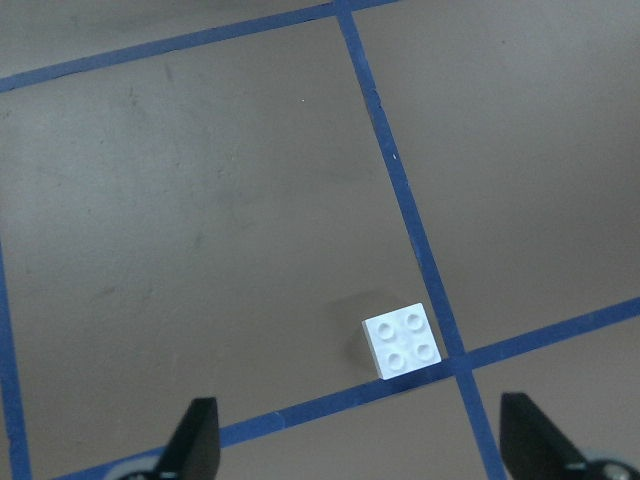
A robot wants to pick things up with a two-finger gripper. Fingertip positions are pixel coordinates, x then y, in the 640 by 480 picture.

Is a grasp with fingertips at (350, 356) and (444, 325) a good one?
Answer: Yes

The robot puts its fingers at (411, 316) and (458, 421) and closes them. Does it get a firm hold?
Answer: No

